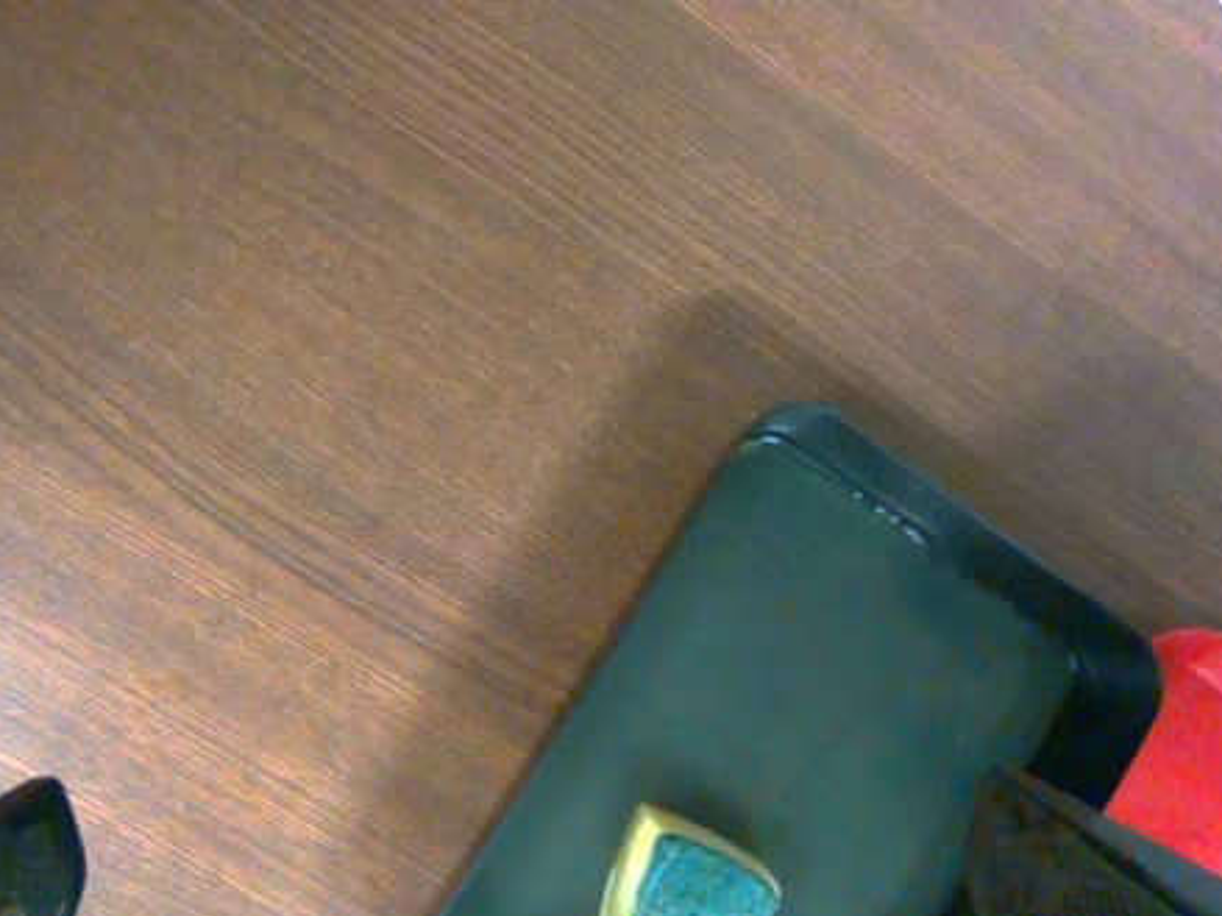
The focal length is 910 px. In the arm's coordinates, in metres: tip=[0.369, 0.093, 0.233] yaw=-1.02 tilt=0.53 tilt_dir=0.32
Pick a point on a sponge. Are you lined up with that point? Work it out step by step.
Sponge: pixel (691, 895)
Where the gripper would land: (443, 634)
Offset right in the image ≈ 0.086 m
Offset up in the image ≈ -0.089 m
Image right, in the arm's axes = (cos(yaw), sin(yaw)) = (cos(-1.02), sin(-1.02)) = (0.523, -0.852)
Image up, in the arm's axes = (-sin(yaw), cos(yaw)) = (0.852, 0.523)
Move = offset right × image right + offset up × image up = 0.086 × (0.523, -0.852) + (-0.089) × (0.852, 0.523) = (-0.031, -0.120) m
New position = tip + move = (0.369, 0.093) + (-0.031, -0.120) = (0.338, -0.027) m
Length of the move = √((-0.031)² + (-0.120)²) = 0.124 m
Lined up (within 0.02 m)? 0.124 ≥ 0.02, so no
